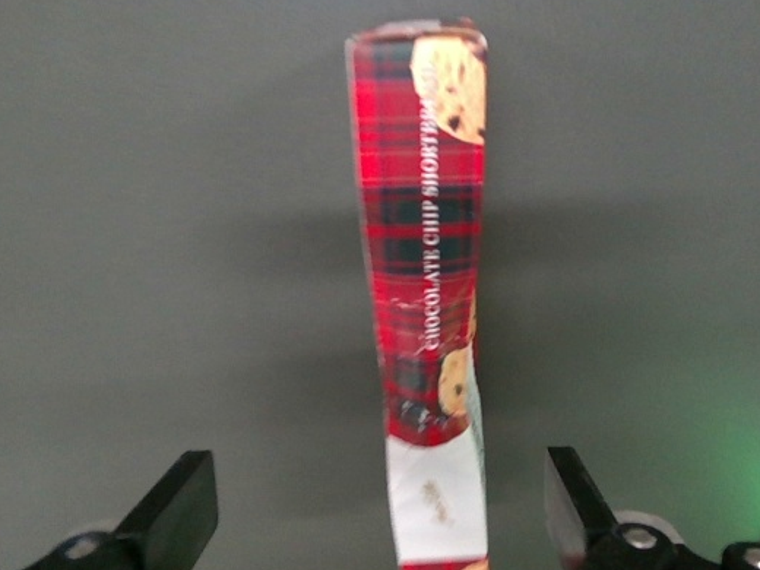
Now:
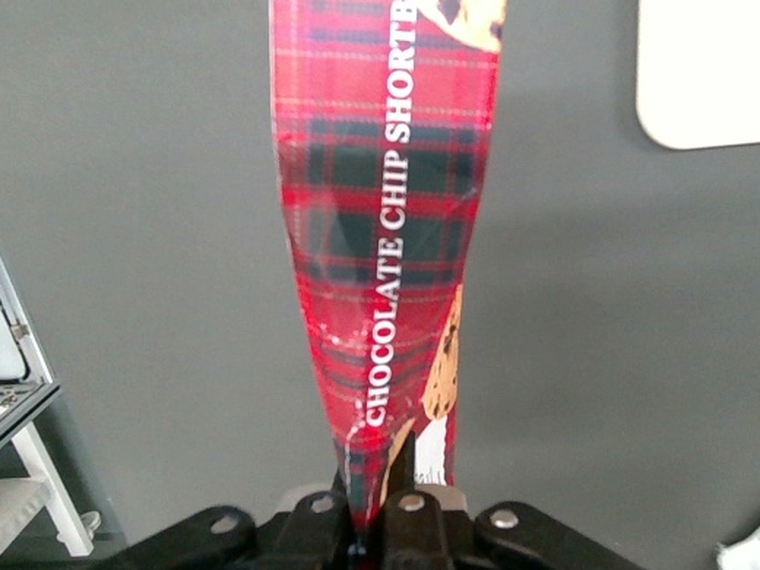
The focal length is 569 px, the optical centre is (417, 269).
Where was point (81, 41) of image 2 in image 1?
out of view
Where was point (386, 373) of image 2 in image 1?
moved
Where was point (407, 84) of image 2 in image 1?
moved
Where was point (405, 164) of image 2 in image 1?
moved
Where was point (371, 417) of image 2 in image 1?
moved
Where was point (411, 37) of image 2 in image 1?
moved
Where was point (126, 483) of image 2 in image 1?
out of view
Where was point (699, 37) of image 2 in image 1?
out of view
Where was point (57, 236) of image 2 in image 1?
out of view
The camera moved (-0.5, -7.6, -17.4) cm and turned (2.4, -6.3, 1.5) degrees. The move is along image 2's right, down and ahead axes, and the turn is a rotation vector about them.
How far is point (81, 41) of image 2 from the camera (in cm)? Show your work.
In image 1: out of view, so can't triangulate
Estimated depth ≈ 38.6 cm
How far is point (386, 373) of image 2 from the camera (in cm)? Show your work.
In image 1: it moved, so can't triangulate
Estimated depth ≈ 10.8 cm
